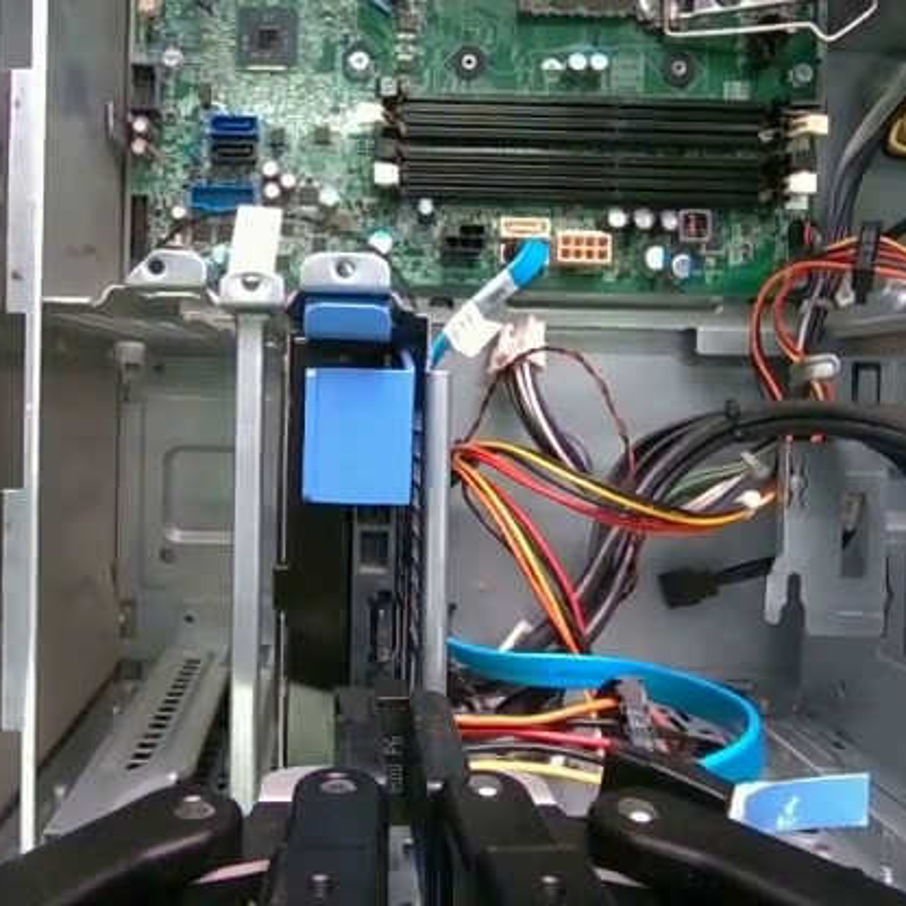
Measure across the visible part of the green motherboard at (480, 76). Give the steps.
True size ≈ 23.8 cm
Edges: (134, 71), (814, 81)
Size in the image = √((814 − 134)² + (81 − 71)²) = 680 px
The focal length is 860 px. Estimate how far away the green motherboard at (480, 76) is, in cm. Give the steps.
Depth = focal length × true size ÷ size in the image = 860 × 23.8 ÷ 680 = 30.1 cm
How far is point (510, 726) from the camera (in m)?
0.16
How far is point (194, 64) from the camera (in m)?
0.30
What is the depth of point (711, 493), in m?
0.30
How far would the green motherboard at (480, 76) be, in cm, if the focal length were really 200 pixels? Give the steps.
Depth = focal length × true size ÷ size in the image = 200 × 23.8 ÷ 680 = 7.0 cm
